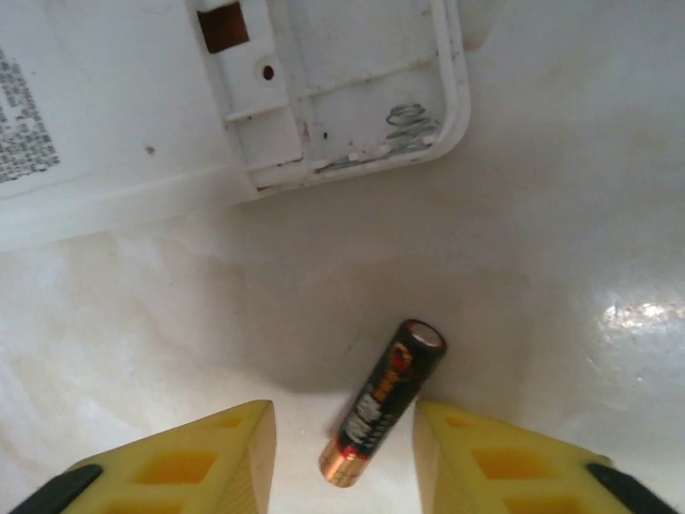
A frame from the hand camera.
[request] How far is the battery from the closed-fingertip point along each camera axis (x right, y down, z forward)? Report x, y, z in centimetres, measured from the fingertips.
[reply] (1.4, -1.9, -1.1)
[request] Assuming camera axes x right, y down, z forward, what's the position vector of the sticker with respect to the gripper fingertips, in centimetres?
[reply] (-6.1, -5.7, -1.4)
